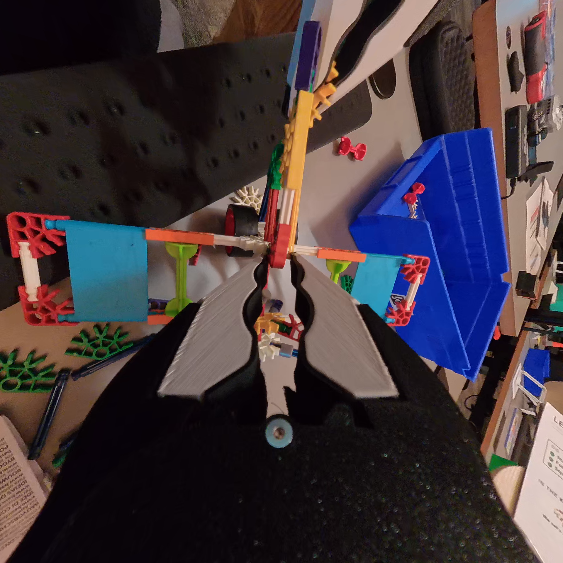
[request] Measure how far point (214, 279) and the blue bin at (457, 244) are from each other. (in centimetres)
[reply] 44 centimetres
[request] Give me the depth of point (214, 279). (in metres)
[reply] 0.21 metres
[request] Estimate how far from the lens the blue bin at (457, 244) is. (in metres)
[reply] 0.43 metres
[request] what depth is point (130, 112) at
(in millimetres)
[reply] 152 millimetres
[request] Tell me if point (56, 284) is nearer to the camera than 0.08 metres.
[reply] No
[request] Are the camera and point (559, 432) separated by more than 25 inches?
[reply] No
